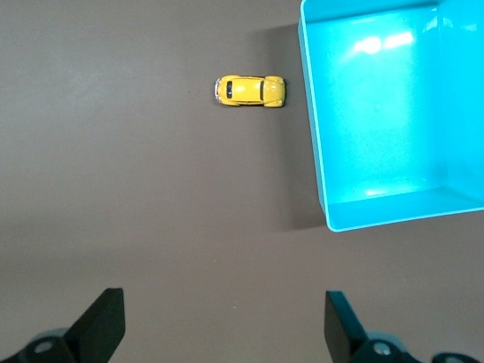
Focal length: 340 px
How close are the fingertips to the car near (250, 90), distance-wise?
Around 408mm, I'd say.

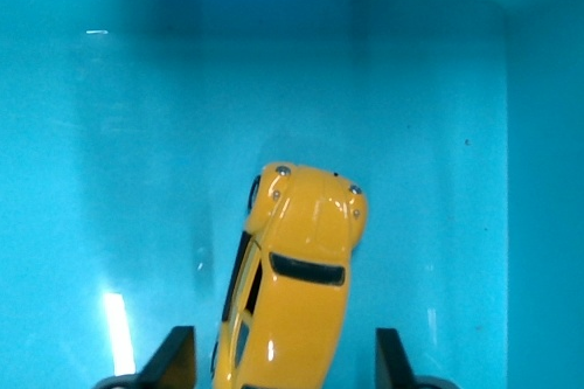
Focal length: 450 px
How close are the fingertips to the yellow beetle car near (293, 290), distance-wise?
Around 21mm, I'd say.

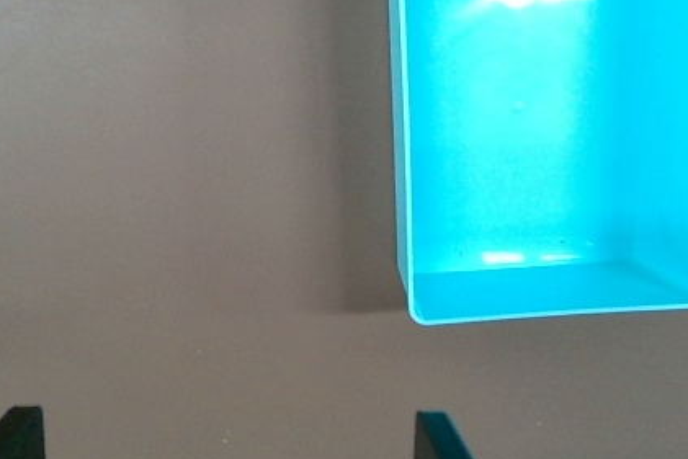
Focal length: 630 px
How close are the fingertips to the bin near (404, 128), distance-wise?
Around 385mm, I'd say.

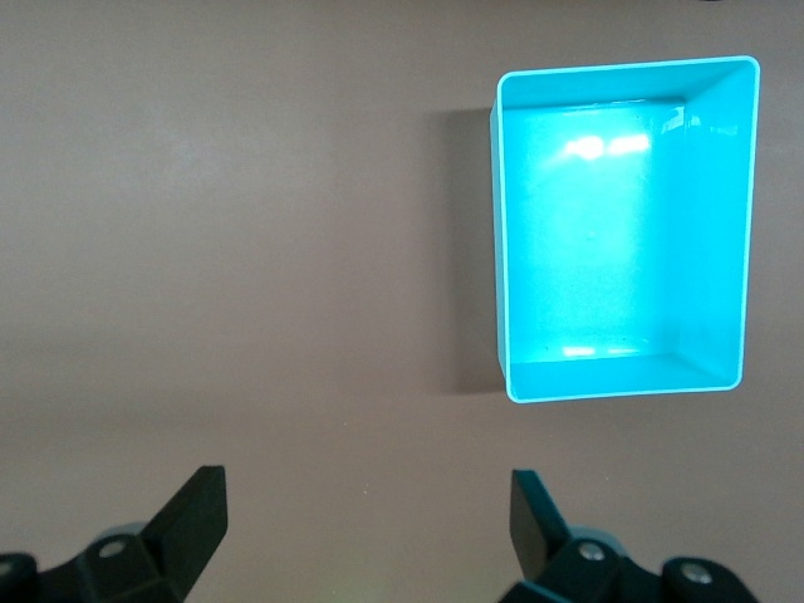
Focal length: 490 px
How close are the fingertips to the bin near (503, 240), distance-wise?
Around 385mm, I'd say.

